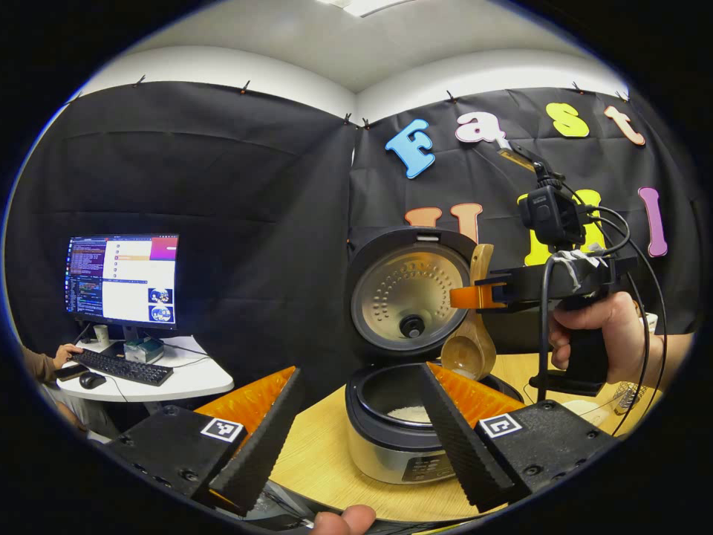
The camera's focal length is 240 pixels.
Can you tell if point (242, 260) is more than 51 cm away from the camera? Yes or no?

Yes.

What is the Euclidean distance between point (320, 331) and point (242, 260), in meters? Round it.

0.46 m.

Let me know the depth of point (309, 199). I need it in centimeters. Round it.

96 cm.

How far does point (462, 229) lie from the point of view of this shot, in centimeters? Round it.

79 cm.

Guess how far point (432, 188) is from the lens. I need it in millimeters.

875 mm.

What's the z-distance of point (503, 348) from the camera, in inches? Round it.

26 in.

